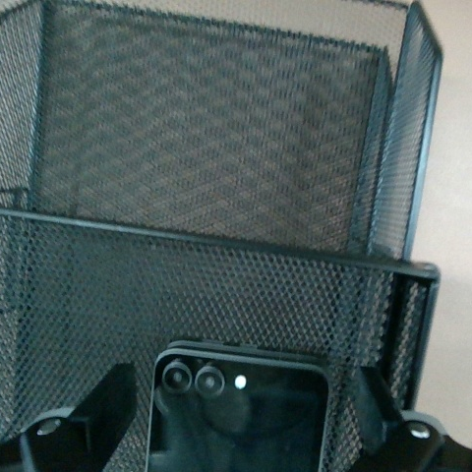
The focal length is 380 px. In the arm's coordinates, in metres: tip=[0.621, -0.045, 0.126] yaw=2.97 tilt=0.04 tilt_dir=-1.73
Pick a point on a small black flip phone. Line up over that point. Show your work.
Small black flip phone: pixel (241, 427)
Going straight down, the gripper lands at: (249, 376)
Offset right in the picture ≈ -0.002 m
Offset up in the picture ≈ -0.016 m
Picture right, in the arm's axes = (cos(yaw), sin(yaw)) = (cos(2.97), sin(2.97)) = (-0.985, 0.171)
Picture up, in the arm's axes = (-sin(yaw), cos(yaw)) = (-0.171, -0.985)
Move = offset right · picture right + offset up · picture up = -0.002 · (-0.985, 0.171) + (-0.016) · (-0.171, -0.985) = (0.005, 0.015) m
New position = tip + move = (0.621, -0.045) + (0.005, 0.015) = (0.626, -0.030) m
Length of the move = √(0.005² + 0.015²) = 0.016 m
Lined up to begin with (within 0.02 m)? 0.016 < 0.02, so yes
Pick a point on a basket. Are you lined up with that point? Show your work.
Basket: pixel (204, 148)
Going straight down, the gripper lands at: (249, 376)
Offset right in the picture ≈ -0.038 m
Offset up in the picture ≈ 0.115 m
Picture right, in the arm's axes = (cos(yaw), sin(yaw)) = (cos(2.97), sin(2.97)) = (-0.985, 0.171)
Picture up, in the arm's axes = (-sin(yaw), cos(yaw)) = (-0.171, -0.985)
Move = offset right · picture right + offset up · picture up = -0.038 · (-0.985, 0.171) + 0.115 · (-0.171, -0.985) = (0.018, -0.120) m
New position = tip + move = (0.621, -0.045) + (0.018, -0.120) = (0.639, -0.165) m
Length of the move = √(0.018² + (-0.120)²) = 0.121 m
Lined up (within 0.02 m)? 0.121 ≥ 0.02, so no
